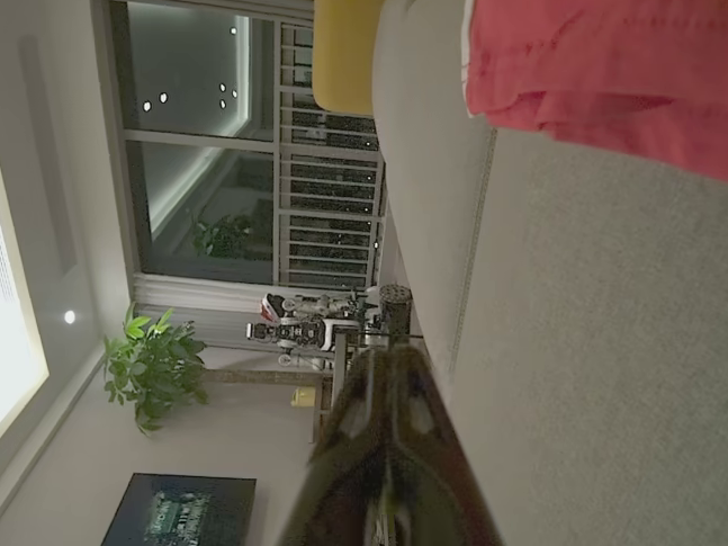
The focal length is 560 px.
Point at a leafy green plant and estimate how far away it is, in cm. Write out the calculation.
Position in the image: (152, 357)
Endpoints: (153, 321), (158, 428)
Span in pixels = √((158 - 153)² + (428 - 321)²) = 107 px
Real span ≈ 76.4 cm
Distance from the camera = focal length · real span / span in pixels = 560 · 76.4 / 107 = 399.9 cm
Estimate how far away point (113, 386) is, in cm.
392.8
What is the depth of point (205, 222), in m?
4.615
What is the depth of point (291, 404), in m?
4.056
